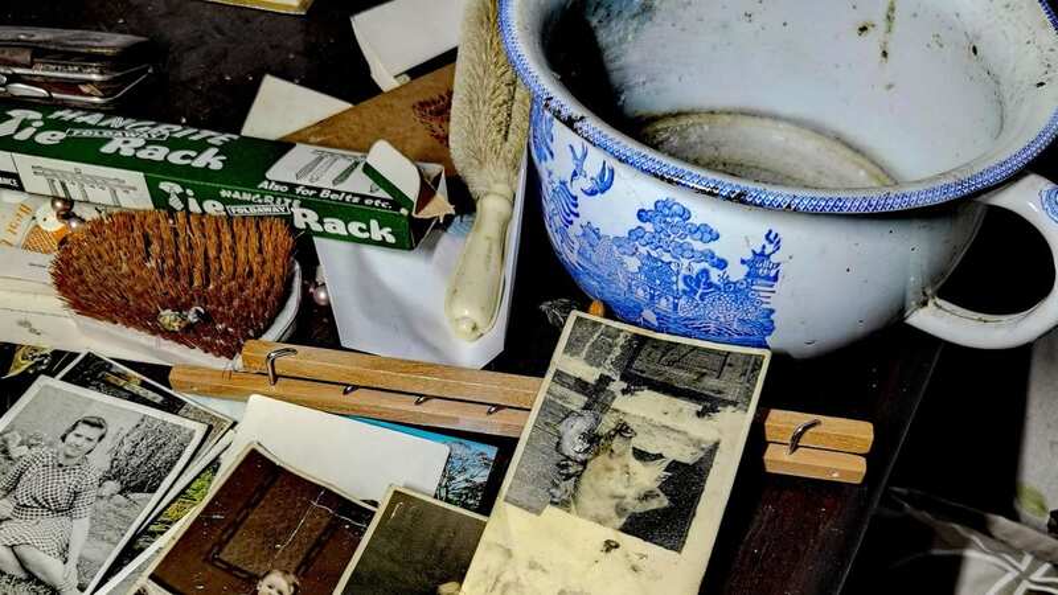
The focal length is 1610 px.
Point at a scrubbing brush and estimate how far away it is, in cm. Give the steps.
Position in the image: (179, 277)
Edge pixels: (52, 269), (287, 282)
Apparent span = √((287 − 52)² + (282 − 269)²) = 235 px
Physical span ≈ 12.2 cm
Depth = focal length × physical span ÷ apparent span = 1610 × 12.2 ÷ 235 = 83.6 cm
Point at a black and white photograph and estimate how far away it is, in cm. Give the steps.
Position in the image: (632, 429)
Edge pixels: (516, 505), (759, 352)
Apparent span = √((759 − 516)² + (505 − 352)²) = 287 px
Physical span ≈ 13.4 cm
Depth = focal length × physical span ÷ apparent span = 1610 × 13.4 ÷ 287 = 75.2 cm
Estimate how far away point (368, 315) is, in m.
0.865
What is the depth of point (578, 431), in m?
0.747
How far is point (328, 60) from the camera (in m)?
1.040
